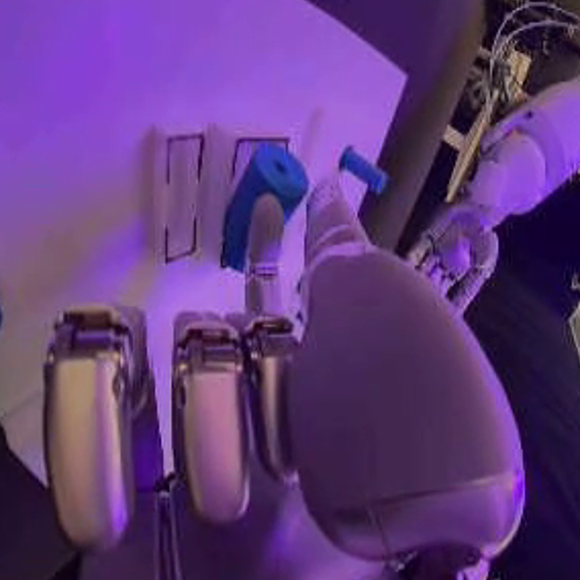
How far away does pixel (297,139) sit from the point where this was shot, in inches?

7.6 in

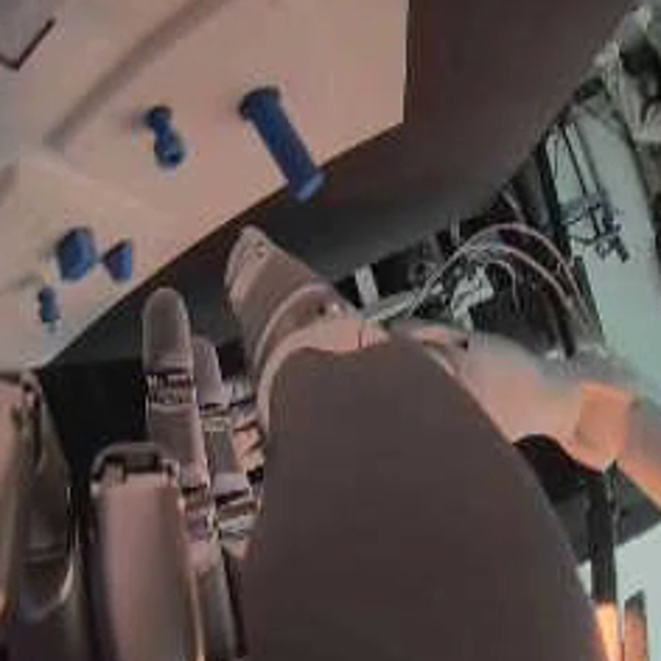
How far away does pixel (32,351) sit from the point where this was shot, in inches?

11.2 in

